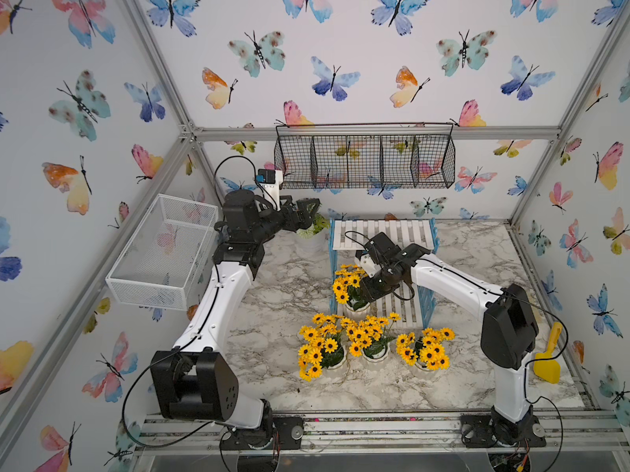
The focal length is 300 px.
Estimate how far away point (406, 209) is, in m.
1.237
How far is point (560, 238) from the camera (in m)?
0.985
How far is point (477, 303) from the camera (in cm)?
52.6
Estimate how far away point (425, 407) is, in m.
0.798
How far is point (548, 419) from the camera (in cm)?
78.3
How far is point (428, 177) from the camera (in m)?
1.122
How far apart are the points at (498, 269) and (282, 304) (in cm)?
78.2
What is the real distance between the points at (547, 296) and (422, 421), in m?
0.642
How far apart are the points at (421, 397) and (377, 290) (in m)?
0.321
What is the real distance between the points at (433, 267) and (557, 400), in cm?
57.5
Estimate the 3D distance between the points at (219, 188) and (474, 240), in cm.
100.8
